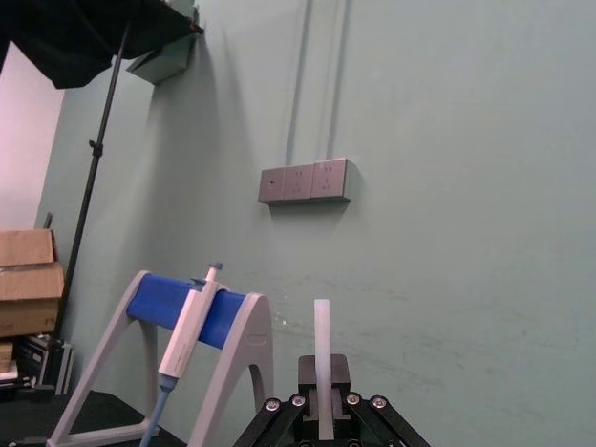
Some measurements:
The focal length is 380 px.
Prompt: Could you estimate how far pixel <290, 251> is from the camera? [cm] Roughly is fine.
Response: 92 cm

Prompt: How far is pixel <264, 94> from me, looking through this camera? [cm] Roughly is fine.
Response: 111 cm

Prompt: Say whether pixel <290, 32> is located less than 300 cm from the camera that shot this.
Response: Yes

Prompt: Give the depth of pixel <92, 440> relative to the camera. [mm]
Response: 560 mm

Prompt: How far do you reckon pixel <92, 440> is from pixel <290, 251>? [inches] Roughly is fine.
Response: 21 in

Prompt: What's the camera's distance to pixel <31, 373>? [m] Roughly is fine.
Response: 1.54 m

